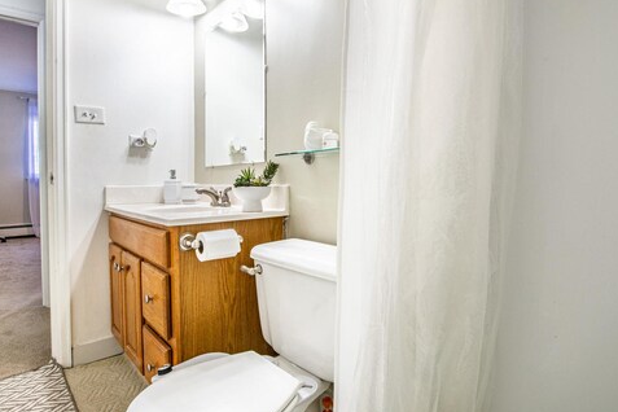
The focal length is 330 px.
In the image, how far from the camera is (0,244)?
488 cm

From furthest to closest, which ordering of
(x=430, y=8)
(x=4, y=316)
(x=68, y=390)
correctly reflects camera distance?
1. (x=4, y=316)
2. (x=68, y=390)
3. (x=430, y=8)

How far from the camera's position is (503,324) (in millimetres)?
853

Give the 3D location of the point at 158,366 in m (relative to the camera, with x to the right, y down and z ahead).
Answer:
(-0.57, 0.60, 1.30)

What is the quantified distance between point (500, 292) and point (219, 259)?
891 mm

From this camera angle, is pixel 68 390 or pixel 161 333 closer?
pixel 161 333

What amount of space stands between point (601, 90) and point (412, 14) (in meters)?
0.46

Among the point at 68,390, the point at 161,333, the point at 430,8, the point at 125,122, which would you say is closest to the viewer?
the point at 430,8

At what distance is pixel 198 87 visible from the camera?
6.73ft

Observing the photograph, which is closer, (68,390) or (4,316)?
(68,390)

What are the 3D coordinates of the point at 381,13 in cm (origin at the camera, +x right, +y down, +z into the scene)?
(13, -36, 60)

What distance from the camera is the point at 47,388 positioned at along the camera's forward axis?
1584 millimetres

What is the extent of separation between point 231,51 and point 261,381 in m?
1.61

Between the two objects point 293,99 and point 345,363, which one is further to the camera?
point 293,99

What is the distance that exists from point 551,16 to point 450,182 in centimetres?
49

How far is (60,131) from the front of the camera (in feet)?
5.49

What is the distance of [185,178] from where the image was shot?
2.14 meters

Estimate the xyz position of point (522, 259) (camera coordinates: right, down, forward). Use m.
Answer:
(0.52, 0.13, 0.82)

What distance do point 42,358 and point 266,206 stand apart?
1.50m

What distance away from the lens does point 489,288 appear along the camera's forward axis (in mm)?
762

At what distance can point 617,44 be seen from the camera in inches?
26.4

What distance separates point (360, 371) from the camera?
62cm

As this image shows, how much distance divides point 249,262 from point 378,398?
781 mm
